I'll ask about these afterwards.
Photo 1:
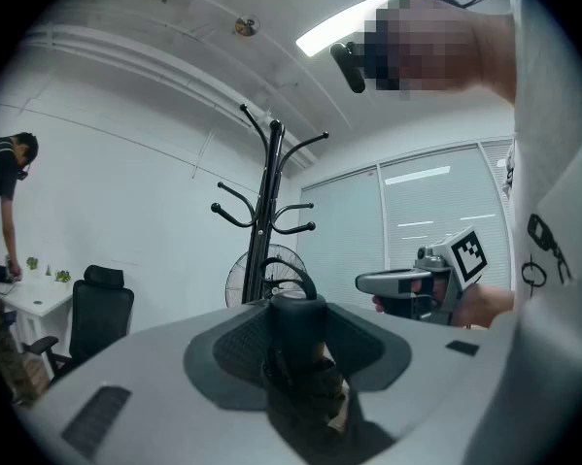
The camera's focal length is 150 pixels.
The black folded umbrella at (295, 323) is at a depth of 88 millimeters.
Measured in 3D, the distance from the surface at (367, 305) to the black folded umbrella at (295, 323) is 1429 millimeters.
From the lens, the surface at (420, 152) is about 1054 millimeters away.
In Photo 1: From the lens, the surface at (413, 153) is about 1104 millimeters away.
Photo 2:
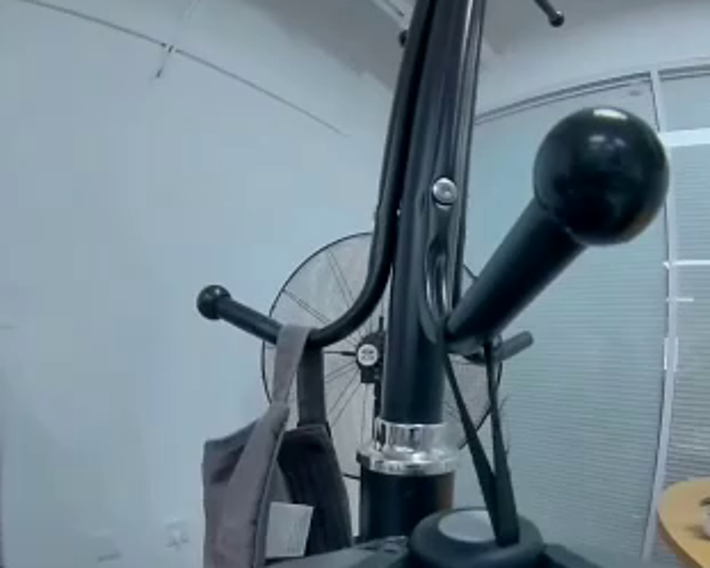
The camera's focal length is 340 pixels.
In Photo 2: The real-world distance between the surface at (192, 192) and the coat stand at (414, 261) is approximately 1398 millimeters.
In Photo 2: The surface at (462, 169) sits 175 millimeters from the camera.
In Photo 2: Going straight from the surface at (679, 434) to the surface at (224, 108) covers 2154 millimeters.
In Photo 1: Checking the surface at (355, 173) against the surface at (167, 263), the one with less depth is the surface at (167, 263).
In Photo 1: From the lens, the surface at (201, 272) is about 1316 millimeters away.
